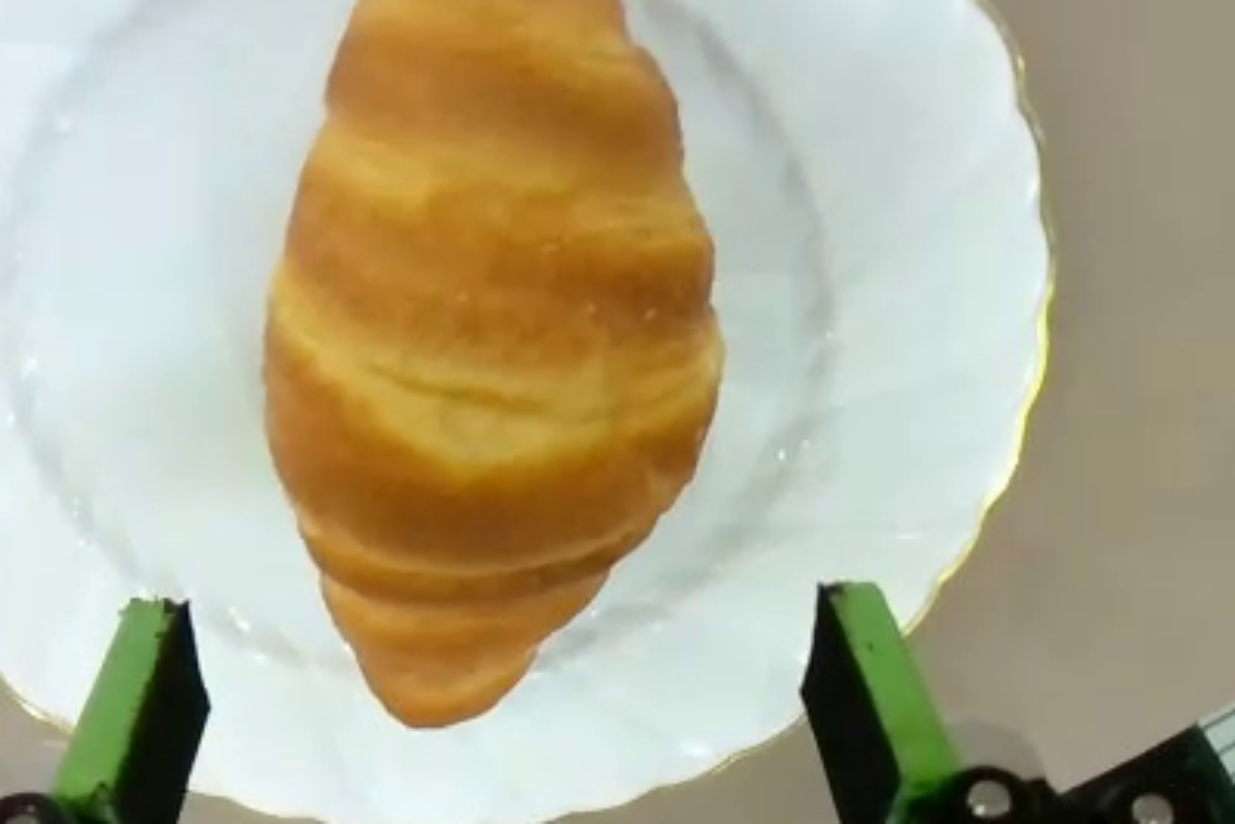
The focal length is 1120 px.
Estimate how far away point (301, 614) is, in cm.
21.1
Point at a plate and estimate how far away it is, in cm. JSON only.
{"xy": [63, 106], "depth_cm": 16.9}
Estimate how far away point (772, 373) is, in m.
0.190
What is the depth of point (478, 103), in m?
0.139
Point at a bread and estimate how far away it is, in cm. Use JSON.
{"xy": [496, 351], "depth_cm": 14.3}
